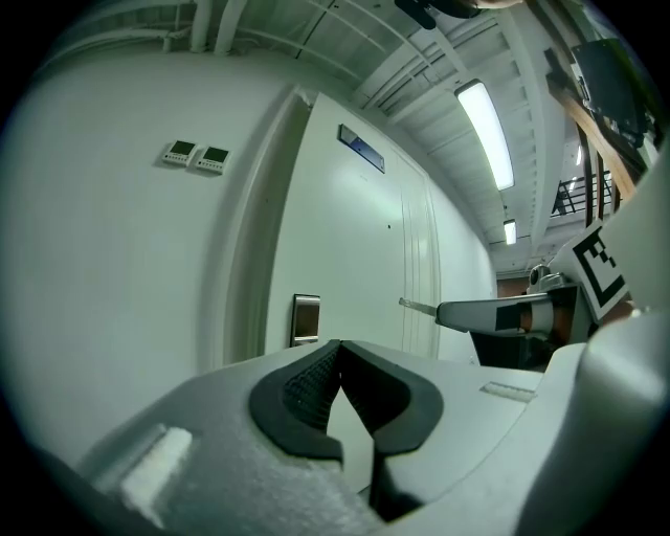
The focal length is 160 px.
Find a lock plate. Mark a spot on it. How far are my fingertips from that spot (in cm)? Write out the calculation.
Where the fingertips would meet: pixel (346, 336), depth ≈ 11.0 cm
Lock plate: pixel (305, 319), depth ≈ 35.5 cm
Ahead = object depth − fingertip depth = 35.5 − 11.0 = 24.5 cm
Right of the fingertips ≈ -8.1 cm
Down from the fingertips ≈ 7.7 cm
Distance = √(ahead² + right² + down²) = √(24.5² + (-8.1)² + 7.7²) = 26.9 cm
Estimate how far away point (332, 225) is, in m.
0.45
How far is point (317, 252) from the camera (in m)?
0.41
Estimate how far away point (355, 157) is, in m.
0.55
